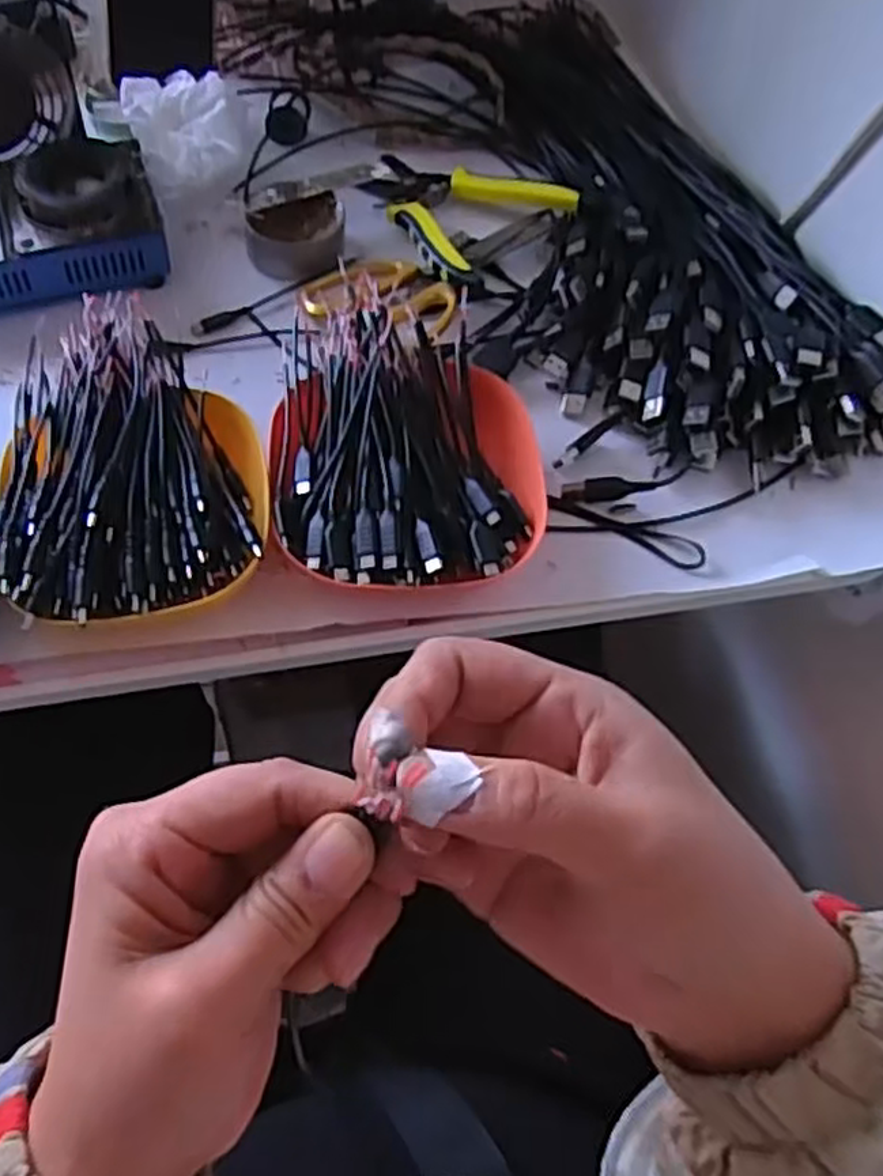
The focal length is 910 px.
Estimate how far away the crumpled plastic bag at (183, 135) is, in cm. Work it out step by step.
Edge pixels: (181, 70), (181, 200)
Actual size parallel to the image plane ≈ 8.9 cm
Apparent size = 200 - 70 = 130 px
Distance = focal length × actual size / apparent size = 910 × 8.9 / 130 = 62.3 cm
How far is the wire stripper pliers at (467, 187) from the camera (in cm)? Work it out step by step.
Edge pixels: (368, 174), (577, 210)
Actual size parallel to the image plane ≈ 13.7 cm
Apparent size = √((577 - 368)² + (210 - 174)²) = 212 px
Distance = focal length × actual size / apparent size = 910 × 13.7 / 212 = 58.8 cm
